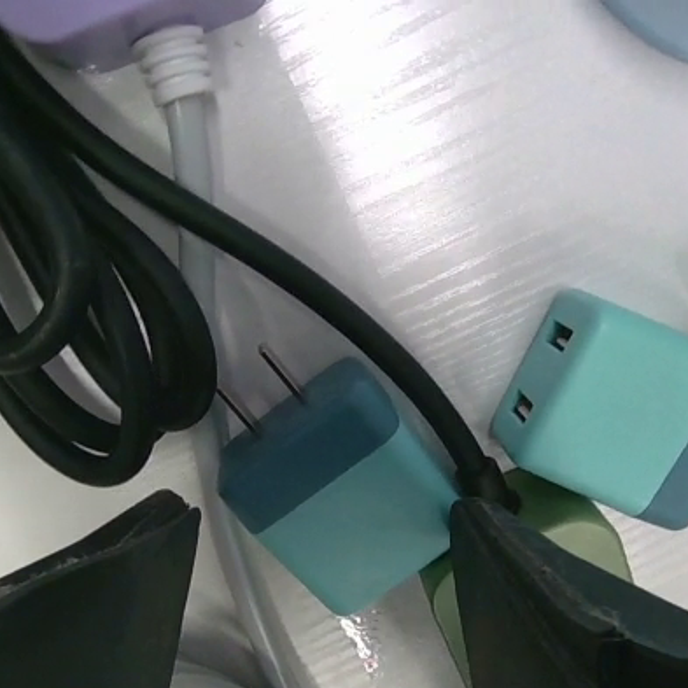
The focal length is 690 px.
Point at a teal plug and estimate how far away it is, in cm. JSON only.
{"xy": [338, 489], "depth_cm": 14.7}
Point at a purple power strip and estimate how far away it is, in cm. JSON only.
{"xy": [81, 34], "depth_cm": 11.1}
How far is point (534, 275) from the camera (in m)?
0.157
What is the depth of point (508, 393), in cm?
16.4
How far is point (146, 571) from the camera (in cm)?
11.0
